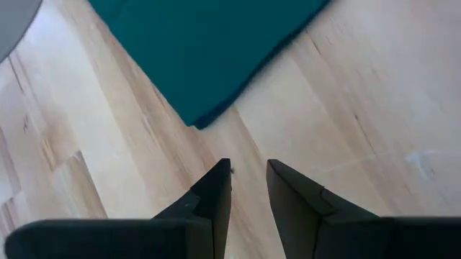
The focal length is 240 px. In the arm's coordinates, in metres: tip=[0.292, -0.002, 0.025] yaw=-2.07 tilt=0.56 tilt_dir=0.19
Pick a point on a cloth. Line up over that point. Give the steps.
Cloth: at (200, 43)
Going straight down, the gripper lands at: (267, 164)
Error right in the image ≈ -0.043 m
Error up in the image ≈ 0.079 m
Image right, in the arm's axes = (cos(yaw), sin(yaw)) = (cos(-2.07), sin(-2.07)) = (-0.479, -0.878)
Image up, in the arm's axes = (-sin(yaw), cos(yaw)) = (0.878, -0.479)
Move = error right × image right + error up × image up = -0.043 × (-0.479, -0.878) + 0.079 × (0.878, -0.479) = (0.090, 0.000) m
Goal = tip + move = (0.292, -0.002) + (0.090, 0.000) = (0.382, -0.002) m
Length of the move = √(0.090² + 0.000²) = 0.090 m
Lined up before moving (within 0.02 m)? 0.090 ≥ 0.02, so no
